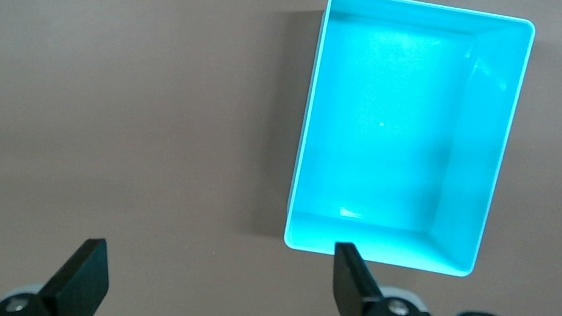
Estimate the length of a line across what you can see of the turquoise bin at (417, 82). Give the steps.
Actual size ≈ 32.1 cm
Edge pixels: (384, 262), (432, 4)
Size in the image = √((432 − 384)² + (262 − 4)²) = 262 px
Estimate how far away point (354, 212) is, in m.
0.580
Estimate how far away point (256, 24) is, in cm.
55.0
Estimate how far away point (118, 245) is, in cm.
60.1
